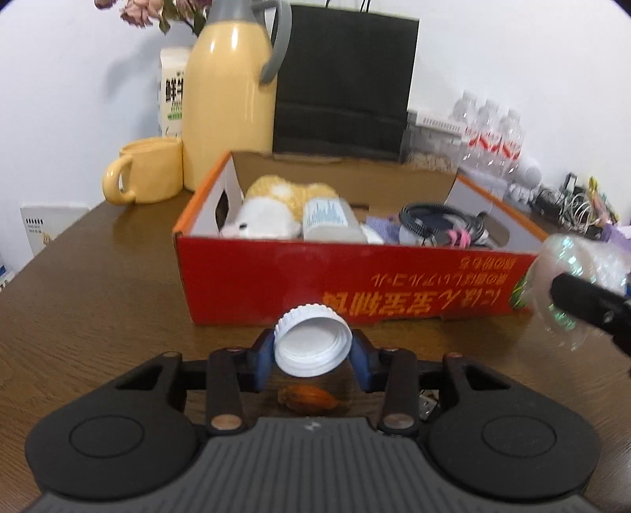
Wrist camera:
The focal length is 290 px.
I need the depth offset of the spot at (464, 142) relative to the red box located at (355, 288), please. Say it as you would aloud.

two hundred sixty millimetres

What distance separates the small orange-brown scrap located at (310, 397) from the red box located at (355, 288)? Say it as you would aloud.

seventy-three millimetres

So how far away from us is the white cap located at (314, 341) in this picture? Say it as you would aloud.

one hundred forty-nine millimetres

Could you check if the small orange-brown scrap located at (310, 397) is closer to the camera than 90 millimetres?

no

